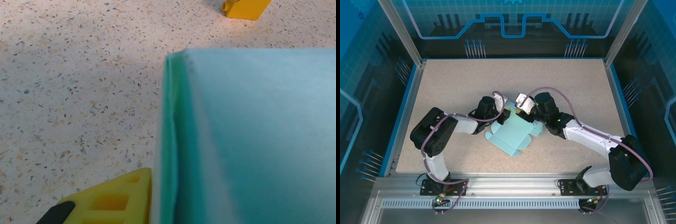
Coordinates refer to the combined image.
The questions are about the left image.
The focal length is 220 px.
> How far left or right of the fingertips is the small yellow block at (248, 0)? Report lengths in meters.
0.09 meters to the right.
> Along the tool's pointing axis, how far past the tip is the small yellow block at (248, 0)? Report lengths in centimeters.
17 centimeters.
